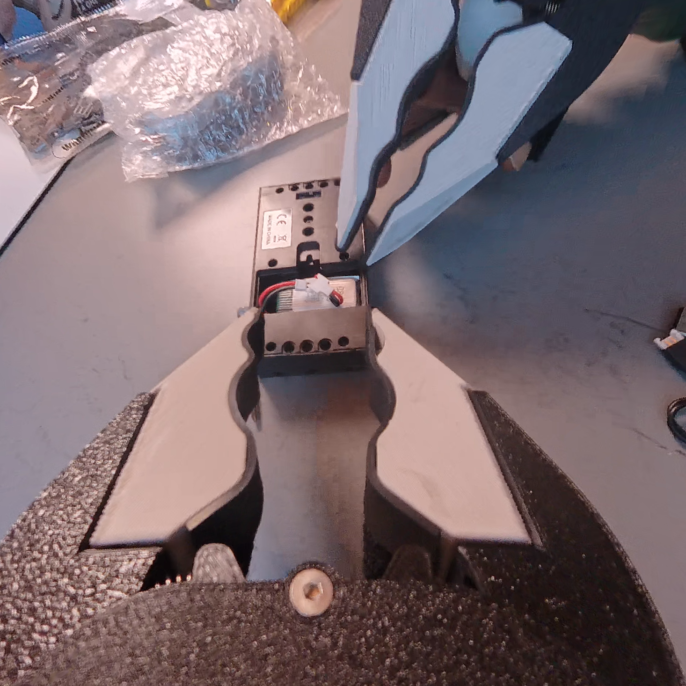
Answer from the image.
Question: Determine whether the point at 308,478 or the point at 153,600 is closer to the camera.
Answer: point at 153,600

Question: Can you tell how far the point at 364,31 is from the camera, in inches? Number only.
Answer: 5.8

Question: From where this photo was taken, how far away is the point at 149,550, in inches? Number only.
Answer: 2.3

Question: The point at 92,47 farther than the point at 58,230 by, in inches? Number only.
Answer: 2.7

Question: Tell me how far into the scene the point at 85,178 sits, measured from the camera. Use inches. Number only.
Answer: 10.4

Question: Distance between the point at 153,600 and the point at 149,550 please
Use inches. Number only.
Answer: 0.4

